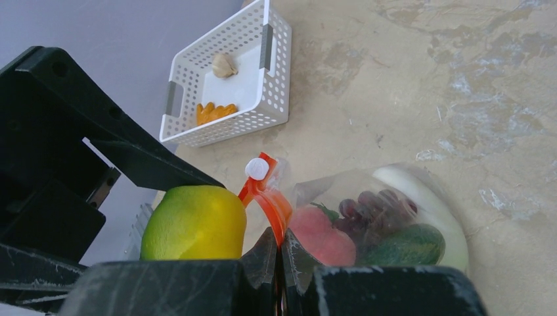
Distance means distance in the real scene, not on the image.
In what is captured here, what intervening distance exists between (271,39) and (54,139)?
1.177 ft

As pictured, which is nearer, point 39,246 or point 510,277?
point 39,246

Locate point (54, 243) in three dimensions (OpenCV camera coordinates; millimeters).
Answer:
(-132, 47, 162)

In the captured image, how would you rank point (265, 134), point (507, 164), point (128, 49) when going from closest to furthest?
point (507, 164) < point (265, 134) < point (128, 49)

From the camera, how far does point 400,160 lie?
34.8cm

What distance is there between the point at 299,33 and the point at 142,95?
379mm

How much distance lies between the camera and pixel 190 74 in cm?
66.1

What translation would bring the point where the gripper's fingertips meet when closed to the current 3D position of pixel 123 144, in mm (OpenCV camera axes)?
(-90, -46, 17)

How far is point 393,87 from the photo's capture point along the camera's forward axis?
377mm

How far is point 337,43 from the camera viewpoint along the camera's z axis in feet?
1.50

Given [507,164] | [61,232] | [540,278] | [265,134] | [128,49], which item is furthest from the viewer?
[128,49]

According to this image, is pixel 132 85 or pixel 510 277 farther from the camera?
pixel 132 85

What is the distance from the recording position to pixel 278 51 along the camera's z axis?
481mm

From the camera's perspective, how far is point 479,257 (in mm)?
276

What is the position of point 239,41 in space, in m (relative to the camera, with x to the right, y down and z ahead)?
(-0.089, -0.244, 0.577)

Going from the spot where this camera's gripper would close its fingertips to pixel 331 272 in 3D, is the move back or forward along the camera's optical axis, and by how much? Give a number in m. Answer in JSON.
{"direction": "back", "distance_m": 0.113}

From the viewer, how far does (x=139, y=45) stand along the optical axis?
0.60 meters

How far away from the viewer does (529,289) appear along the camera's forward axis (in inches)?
9.79

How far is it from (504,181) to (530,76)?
10.9 cm

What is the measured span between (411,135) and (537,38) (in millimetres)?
151

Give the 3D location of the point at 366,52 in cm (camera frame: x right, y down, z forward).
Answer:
(12.1, -16.0, 41.6)

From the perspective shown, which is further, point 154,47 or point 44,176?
point 154,47

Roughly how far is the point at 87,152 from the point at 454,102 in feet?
1.18

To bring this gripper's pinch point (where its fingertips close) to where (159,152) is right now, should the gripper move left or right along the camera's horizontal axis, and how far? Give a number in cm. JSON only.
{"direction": "left", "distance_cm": 7.1}

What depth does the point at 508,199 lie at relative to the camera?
272mm

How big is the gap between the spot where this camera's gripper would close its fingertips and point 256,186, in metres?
0.05

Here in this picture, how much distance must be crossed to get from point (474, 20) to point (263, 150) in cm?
34.6
